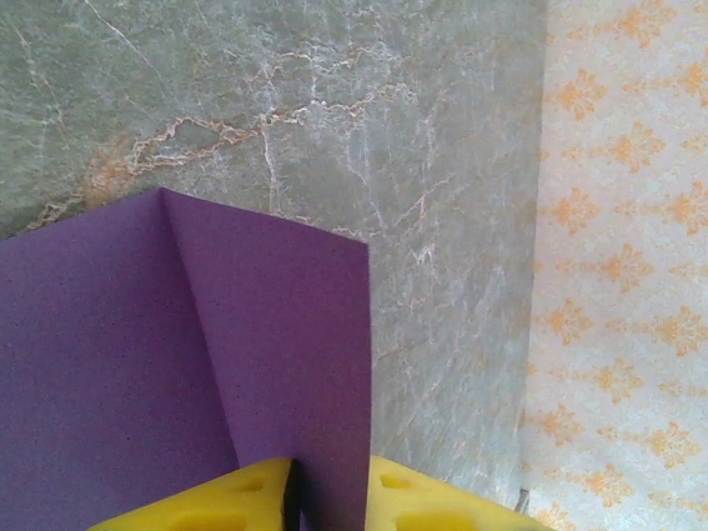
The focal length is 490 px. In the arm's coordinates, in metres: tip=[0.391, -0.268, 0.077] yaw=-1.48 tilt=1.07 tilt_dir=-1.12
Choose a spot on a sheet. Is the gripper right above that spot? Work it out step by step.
Sheet: at (79, 400)
Spot straight below the gripper: (135, 427)
Offset right in the image ≈ -0.013 m
Offset up in the image ≈ 0.010 m
Image right, in the arm's axes = (cos(yaw), sin(yaw)) = (cos(-1.48), sin(-1.48)) = (0.091, -0.996)
Image up, in the arm's axes = (-sin(yaw), cos(yaw)) = (0.996, 0.091)
Move = offset right × image right + offset up × image up = -0.013 × (0.091, -0.996) + 0.010 × (0.996, 0.091) = (0.009, 0.014) m
Target = tip + move = (0.391, -0.268) + (0.009, 0.014) = (0.400, -0.254) m
Length of the move = √(0.009² + 0.014²) = 0.017 m
Lined up (within 0.02 m)? 0.017 < 0.02, so yes
